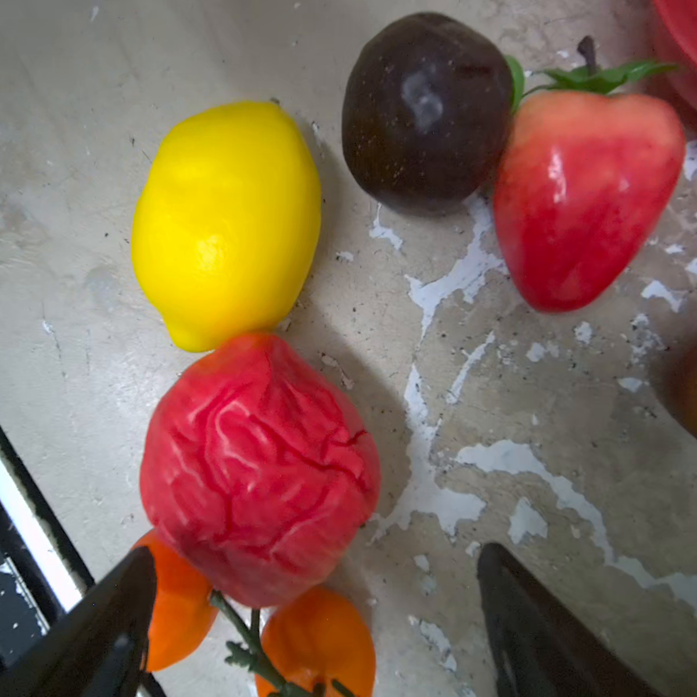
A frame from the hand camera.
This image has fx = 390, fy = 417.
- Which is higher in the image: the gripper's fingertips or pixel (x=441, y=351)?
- In the image, pixel (x=441, y=351) appears higher than the gripper's fingertips.
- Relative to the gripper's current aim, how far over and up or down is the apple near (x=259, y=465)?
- To aim the arm at the apple near (x=259, y=465), jog it 1.3 cm to the left and 1.6 cm up.
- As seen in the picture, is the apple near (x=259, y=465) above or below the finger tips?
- The apple near (x=259, y=465) appears above the finger tips in the picture.
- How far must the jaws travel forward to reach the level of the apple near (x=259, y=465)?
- The gripper's remaining advance to be level with the apple near (x=259, y=465) is 1.7 cm.
